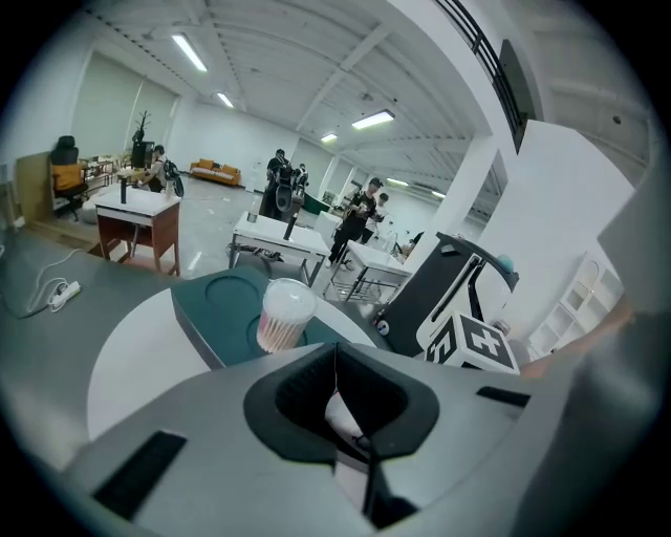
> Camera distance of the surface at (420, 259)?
173.2 cm
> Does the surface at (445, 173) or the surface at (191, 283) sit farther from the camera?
The surface at (445, 173)
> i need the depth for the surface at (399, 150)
324.1 cm
